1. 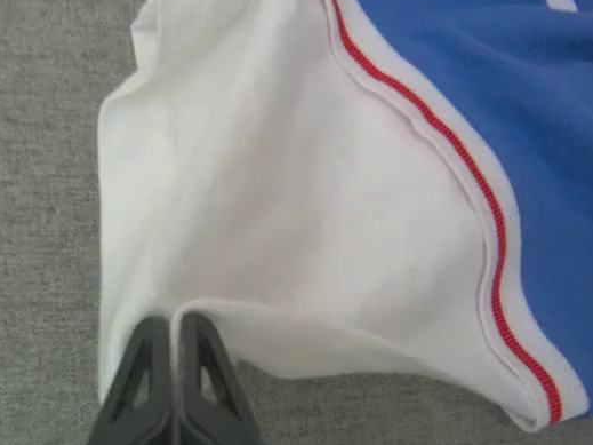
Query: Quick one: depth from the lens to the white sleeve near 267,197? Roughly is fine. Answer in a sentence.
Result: Measured from the camera, the white sleeve near 267,197 is 0.14m away.
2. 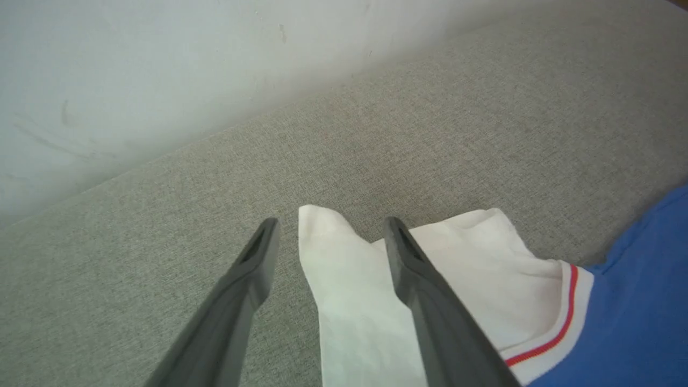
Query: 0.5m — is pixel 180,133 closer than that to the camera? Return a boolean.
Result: True
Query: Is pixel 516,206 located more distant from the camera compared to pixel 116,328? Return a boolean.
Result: True
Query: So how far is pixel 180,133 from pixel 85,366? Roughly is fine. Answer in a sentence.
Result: Measured in 3D, the distance from pixel 180,133 to pixel 85,366 is 0.25m.
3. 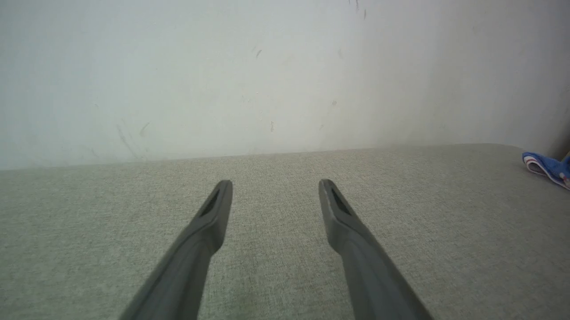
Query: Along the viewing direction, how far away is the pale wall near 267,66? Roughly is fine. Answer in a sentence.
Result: The pale wall near 267,66 is at a depth of 0.37m.
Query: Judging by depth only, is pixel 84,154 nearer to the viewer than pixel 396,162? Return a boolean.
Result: False
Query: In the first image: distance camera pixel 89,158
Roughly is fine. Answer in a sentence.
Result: The camera is separated from pixel 89,158 by 0.14m.
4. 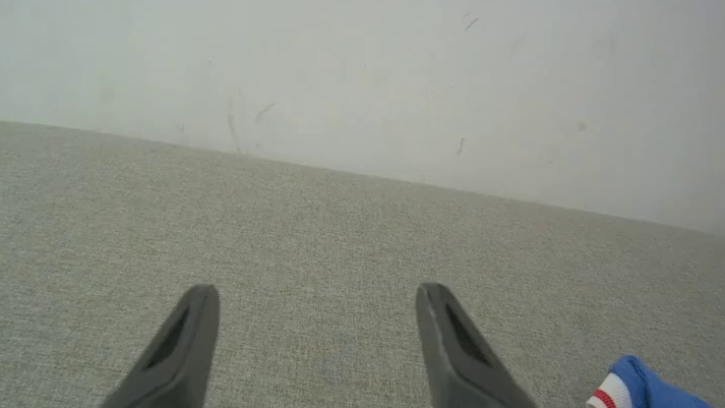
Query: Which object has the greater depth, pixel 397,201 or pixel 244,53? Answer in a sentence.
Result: Of pixel 397,201 and pixel 244,53, the camera is farther from pixel 244,53.
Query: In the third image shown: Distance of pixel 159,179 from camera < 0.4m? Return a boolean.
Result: True
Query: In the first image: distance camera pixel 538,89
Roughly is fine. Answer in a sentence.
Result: Pixel 538,89 appears at a camera distance of 0.17m.
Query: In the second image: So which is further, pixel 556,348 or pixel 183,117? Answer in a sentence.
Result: As for pixel 556,348 and pixel 183,117, the farther away is pixel 183,117.
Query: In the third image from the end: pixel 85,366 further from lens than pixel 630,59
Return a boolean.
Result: False
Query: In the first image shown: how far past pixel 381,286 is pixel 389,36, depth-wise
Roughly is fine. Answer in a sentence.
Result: Relative to pixel 381,286, pixel 389,36 is further back by 0.03m.
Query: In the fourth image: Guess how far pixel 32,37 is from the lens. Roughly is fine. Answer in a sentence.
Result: The distance from the camera to pixel 32,37 comes out to 0.53m.
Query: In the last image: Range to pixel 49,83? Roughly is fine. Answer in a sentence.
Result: By my estimate, pixel 49,83 is 0.56m from the camera.
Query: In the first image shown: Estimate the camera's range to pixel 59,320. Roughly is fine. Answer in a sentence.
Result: Looking through the camera, pixel 59,320 is about 0.12m away.
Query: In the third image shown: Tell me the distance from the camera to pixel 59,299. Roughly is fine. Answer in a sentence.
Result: The distance between the lens and pixel 59,299 is 0.12m.
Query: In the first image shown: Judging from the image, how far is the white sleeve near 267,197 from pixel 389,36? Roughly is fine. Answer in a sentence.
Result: distance from the white sleeve near 267,197 to pixel 389,36 is roughly 0.07m
